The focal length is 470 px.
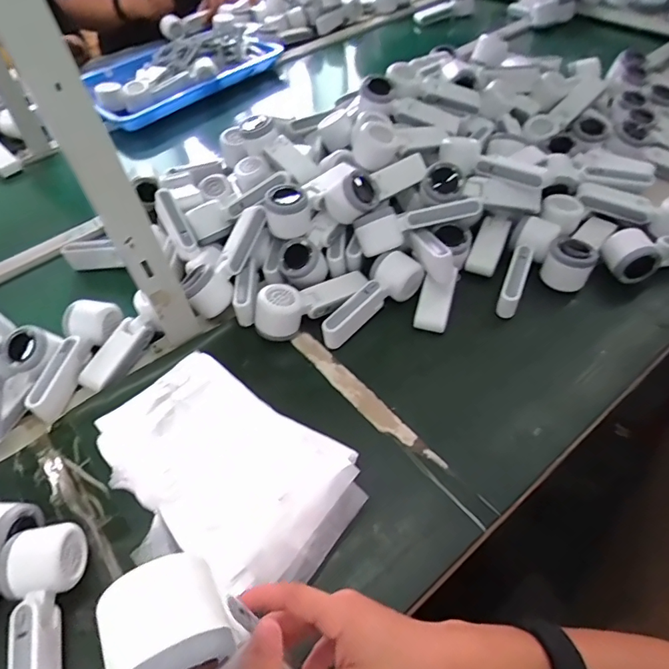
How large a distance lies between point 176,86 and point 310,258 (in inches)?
27.63

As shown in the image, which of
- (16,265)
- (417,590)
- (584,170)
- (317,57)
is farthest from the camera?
(317,57)

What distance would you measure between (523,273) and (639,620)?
0.475 meters

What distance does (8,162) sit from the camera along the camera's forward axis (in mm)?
946

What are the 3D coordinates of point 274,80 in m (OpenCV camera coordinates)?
(-0.156, -0.659, 1.228)

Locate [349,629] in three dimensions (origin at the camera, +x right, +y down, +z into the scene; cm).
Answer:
(1.0, 19.0, 30.5)

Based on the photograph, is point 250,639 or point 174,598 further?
point 250,639

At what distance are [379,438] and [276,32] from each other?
3.918 ft

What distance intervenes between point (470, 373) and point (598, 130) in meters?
0.514

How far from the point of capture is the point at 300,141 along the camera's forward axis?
0.804 metres

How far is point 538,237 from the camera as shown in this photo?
25.34 inches

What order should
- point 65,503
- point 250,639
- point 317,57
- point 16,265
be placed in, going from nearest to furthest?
1. point 250,639
2. point 65,503
3. point 16,265
4. point 317,57

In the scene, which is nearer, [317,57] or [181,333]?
[181,333]

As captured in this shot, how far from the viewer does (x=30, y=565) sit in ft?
1.406

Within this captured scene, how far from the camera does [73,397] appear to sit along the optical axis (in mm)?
594

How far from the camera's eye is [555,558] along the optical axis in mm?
662

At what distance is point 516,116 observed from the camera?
811mm

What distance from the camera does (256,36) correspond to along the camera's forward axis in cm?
121.7

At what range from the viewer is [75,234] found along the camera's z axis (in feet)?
2.552

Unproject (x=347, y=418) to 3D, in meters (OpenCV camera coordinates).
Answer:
(0.015, 0.099, 0.556)

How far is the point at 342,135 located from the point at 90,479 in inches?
24.13

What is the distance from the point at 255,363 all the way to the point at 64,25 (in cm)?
143.9

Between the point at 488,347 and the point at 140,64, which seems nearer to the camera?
the point at 488,347
